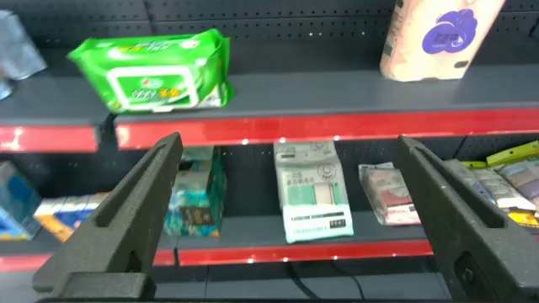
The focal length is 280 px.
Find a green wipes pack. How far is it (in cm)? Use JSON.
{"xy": [152, 69], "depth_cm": 40.0}
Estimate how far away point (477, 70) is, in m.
0.512
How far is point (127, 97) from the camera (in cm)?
43.8
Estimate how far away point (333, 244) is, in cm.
71.7
